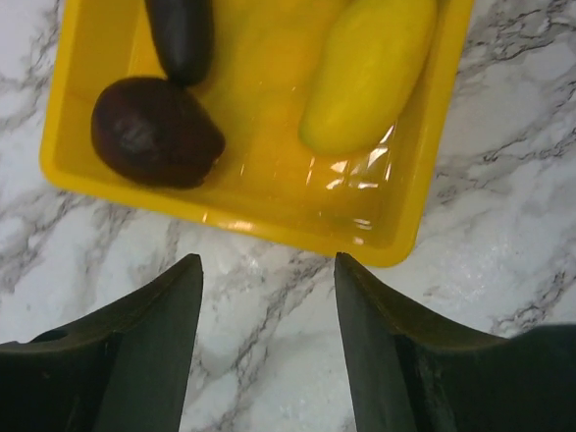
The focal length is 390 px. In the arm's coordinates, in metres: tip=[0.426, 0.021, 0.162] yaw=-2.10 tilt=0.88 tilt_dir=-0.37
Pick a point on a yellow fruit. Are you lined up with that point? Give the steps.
Yellow fruit: at (376, 46)
Where the gripper would land if lowered vertically: (300, 244)
Error right in the image ≈ 0.045 m
Error up in the image ≈ 0.117 m
Image right, in the arm's axes = (cos(yaw), sin(yaw)) = (cos(-2.10), sin(-2.10)) = (-0.505, -0.863)
Image up, in the arm's axes = (-sin(yaw), cos(yaw)) = (0.863, -0.505)
Move = error right × image right + error up × image up = 0.045 × (-0.505, -0.863) + 0.117 × (0.863, -0.505) = (0.078, -0.098) m
Target = tip + move = (0.426, 0.021) + (0.078, -0.098) = (0.504, -0.077) m
Distance to move = √(0.078² + (-0.098)²) = 0.125 m
Lined up (within 0.02 m)? 0.125 ≥ 0.02, so no
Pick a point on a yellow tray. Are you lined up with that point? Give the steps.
Yellow tray: at (358, 205)
Where the gripper would land if lowered vertically: (300, 244)
Error right in the image ≈ 0.034 m
Error up in the image ≈ 0.023 m
Image right, in the arm's axes = (cos(yaw), sin(yaw)) = (cos(-2.10), sin(-2.10)) = (-0.505, -0.863)
Image up, in the arm's axes = (-sin(yaw), cos(yaw)) = (0.863, -0.505)
Move = error right × image right + error up × image up = 0.034 × (-0.505, -0.863) + 0.023 × (0.863, -0.505) = (0.003, -0.041) m
Target = tip + move = (0.426, 0.021) + (0.003, -0.041) = (0.429, -0.020) m
Distance to move = √(0.003² + (-0.041)²) = 0.041 m
Lined up (within 0.02 m)? 0.041 ≥ 0.02, so no
